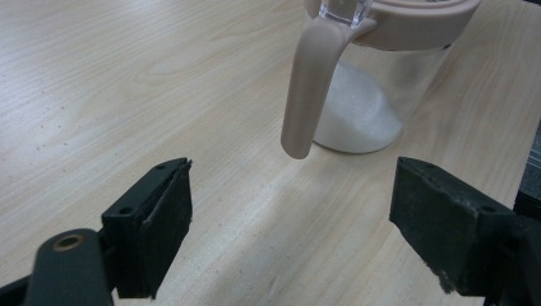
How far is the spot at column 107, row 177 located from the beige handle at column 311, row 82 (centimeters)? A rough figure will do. 13 cm
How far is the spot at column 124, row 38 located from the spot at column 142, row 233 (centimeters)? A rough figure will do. 25 cm
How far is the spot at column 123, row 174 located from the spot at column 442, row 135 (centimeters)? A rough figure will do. 21 cm
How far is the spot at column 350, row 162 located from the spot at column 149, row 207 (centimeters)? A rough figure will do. 14 cm
